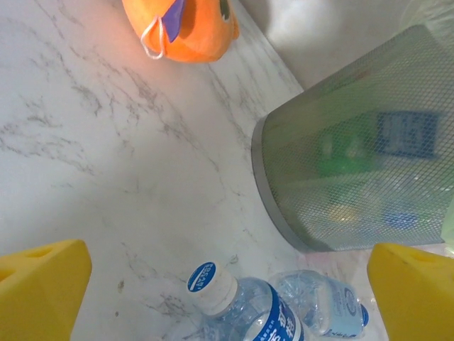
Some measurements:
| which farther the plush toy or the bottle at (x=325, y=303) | The bottle. |
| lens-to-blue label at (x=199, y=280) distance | 19 cm. |
